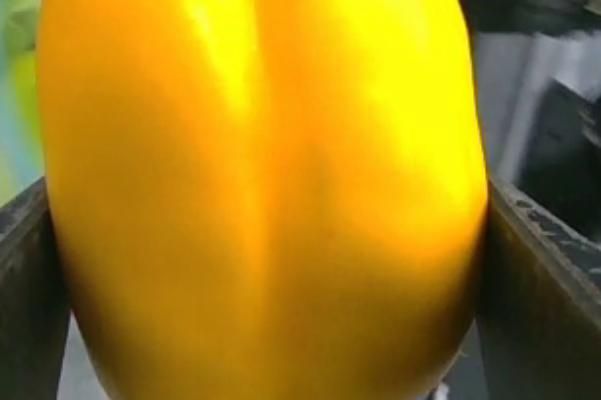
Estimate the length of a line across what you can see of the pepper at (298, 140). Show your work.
Physical span ≈ 5.8 cm
Edge pixels: (46, 177), (474, 115)
Apparent span = sqrt((474 - 46)^2 + (177 - 115)^2) = 432 px
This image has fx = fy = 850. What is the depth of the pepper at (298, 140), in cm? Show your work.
Distance from the camera = focal length * physical span / apparent span = 850 * 5.8 / 432 = 11.4 cm
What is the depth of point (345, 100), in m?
0.105
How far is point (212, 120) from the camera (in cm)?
10.3
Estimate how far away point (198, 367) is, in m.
0.114
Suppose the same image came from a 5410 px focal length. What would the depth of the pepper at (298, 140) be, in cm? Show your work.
Distance from the camera = focal length * physical span / apparent span = 5410 * 5.8 / 432 = 72.6 cm
